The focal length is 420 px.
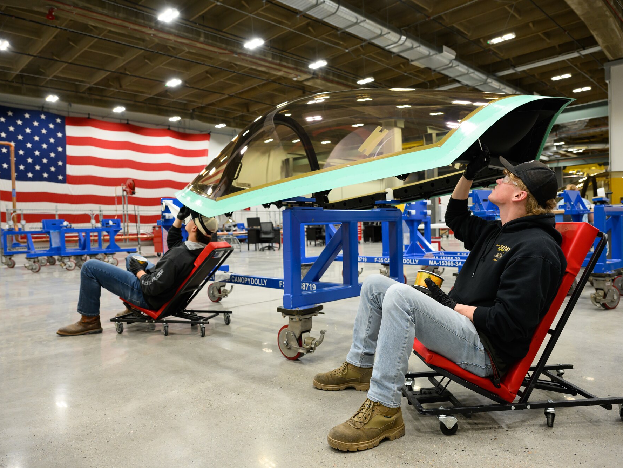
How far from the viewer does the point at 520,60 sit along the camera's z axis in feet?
39.5

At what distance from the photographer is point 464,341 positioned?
1.53 meters

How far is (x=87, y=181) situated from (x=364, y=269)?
11.6m

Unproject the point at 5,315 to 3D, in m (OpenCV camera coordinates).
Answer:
(-2.99, 0.79, 4.08)

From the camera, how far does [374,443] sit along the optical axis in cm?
155

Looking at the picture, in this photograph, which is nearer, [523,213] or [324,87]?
[523,213]

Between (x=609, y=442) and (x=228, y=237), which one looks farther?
(x=228, y=237)

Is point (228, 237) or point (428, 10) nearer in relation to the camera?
point (428, 10)

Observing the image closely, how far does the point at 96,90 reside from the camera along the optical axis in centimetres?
1457

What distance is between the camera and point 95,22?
26.7ft

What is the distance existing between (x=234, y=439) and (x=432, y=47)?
1019 centimetres

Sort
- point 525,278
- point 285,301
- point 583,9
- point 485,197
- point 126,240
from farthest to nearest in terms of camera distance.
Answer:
point 126,240 → point 583,9 → point 485,197 → point 285,301 → point 525,278

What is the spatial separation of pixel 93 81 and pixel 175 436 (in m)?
14.1

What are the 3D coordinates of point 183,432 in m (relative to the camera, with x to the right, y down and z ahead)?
(-0.52, 0.81, 1.71)

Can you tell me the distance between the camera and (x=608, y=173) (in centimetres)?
816

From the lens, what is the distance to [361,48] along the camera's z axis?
11.1m

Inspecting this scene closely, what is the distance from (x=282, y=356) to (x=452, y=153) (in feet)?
5.76

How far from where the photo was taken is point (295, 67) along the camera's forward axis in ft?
36.7

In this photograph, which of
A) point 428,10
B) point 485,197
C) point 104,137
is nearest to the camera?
point 485,197

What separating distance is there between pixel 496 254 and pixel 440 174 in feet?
4.50

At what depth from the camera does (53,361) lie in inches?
105

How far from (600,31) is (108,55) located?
11806mm

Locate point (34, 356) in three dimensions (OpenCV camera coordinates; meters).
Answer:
(-1.84, 0.82, 2.78)
